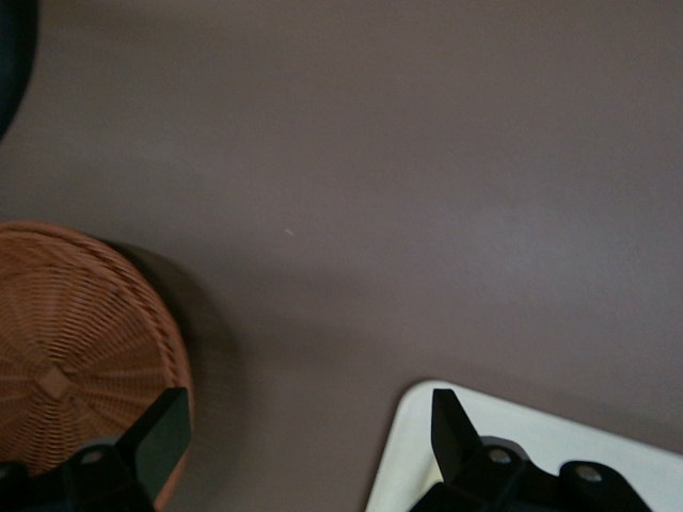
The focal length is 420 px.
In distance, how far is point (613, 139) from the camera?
34.8cm

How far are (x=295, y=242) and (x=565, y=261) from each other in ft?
0.772

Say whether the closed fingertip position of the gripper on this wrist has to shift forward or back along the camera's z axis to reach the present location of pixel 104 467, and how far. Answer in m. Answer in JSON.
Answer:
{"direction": "back", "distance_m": 0.064}

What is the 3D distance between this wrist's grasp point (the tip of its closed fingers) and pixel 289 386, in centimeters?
22.7

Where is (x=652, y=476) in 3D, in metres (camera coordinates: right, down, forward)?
(0.261, 0.182, 0.350)

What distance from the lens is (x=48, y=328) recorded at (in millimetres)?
381

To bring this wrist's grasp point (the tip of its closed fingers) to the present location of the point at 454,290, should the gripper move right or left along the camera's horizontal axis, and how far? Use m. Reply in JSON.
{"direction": "right", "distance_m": 0.108}

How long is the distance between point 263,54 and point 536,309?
1.088ft

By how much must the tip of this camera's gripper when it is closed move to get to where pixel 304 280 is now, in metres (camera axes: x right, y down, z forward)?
(-0.024, -0.036, 0.211)

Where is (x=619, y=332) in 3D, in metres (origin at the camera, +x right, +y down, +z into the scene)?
(0.235, 0.060, 0.351)

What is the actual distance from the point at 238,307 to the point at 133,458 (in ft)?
0.890

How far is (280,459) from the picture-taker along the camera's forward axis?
38.1cm

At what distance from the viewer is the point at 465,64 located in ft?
1.172

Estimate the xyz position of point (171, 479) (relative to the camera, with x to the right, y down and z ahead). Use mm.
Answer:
(-139, 175, 330)

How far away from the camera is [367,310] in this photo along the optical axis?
14.56 inches

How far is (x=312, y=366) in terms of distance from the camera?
0.376m

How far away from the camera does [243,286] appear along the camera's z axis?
14.92 inches

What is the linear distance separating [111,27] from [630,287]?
20.54 inches

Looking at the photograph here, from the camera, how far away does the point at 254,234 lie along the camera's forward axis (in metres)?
0.377

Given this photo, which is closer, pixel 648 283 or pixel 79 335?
pixel 648 283

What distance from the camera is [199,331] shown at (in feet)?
1.258

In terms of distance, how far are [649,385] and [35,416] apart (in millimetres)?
550

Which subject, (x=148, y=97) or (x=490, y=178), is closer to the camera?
(x=490, y=178)

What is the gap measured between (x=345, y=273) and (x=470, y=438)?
261 mm
